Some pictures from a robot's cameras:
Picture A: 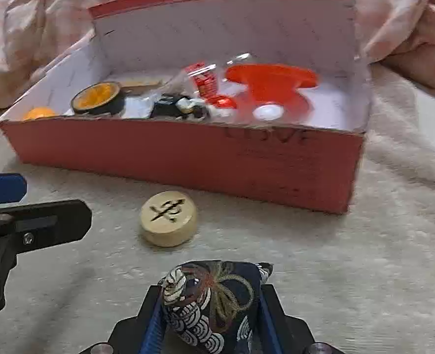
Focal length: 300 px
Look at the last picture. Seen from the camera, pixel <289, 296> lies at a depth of one hundred twenty-five millimetres.
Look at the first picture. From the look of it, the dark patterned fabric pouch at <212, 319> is ninety-eight millimetres from the camera.
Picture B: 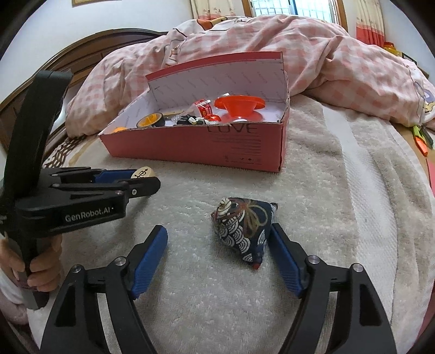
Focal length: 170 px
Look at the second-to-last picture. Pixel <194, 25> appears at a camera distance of two hundred seventy-four millimetres.
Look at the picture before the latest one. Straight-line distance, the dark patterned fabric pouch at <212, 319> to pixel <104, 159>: one hundred thirty-four millimetres.
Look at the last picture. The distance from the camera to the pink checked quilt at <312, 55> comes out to one hundred eighty-four millimetres.
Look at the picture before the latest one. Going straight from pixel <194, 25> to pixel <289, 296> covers two hundred fifty-eight millimetres.
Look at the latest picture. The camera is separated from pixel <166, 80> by two hundred eighty millimetres.
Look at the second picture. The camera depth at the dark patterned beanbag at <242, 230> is ninety-eight millimetres.
